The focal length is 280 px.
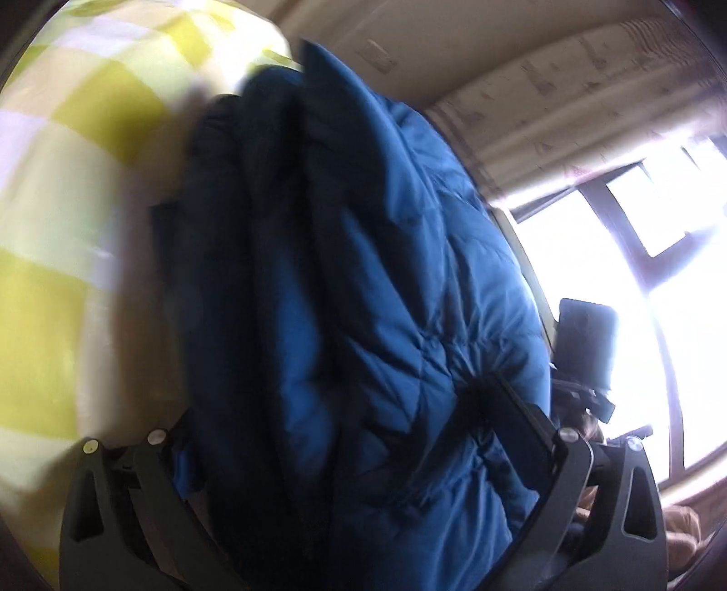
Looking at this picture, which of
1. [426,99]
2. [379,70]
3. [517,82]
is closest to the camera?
[517,82]

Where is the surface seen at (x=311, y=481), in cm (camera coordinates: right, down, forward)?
(-1.6, 5.8, 7.5)

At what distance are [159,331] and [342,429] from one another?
0.255ft

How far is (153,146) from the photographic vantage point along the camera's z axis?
96 mm

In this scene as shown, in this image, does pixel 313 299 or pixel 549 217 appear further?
pixel 549 217

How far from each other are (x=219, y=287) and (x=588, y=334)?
0.301 metres

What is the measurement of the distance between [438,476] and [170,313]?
11.7 centimetres

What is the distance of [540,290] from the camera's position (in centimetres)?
65.4

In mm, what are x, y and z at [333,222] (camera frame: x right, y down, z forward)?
(-9, -23, 82)

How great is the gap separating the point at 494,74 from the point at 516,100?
0.442 feet

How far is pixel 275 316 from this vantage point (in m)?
0.081

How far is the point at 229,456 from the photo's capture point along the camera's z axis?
0.244 feet

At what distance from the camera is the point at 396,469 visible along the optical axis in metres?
0.078

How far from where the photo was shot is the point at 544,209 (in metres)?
1.081

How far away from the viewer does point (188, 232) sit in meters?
0.089

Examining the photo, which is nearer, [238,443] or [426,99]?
[238,443]

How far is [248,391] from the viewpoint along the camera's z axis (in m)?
0.083

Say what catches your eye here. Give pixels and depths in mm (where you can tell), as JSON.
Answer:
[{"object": "bed cover", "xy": [50, 255]}, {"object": "bright window", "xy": [645, 273]}, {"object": "curtain", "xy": [568, 105]}, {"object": "jacket", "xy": [373, 291], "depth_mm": 81}]
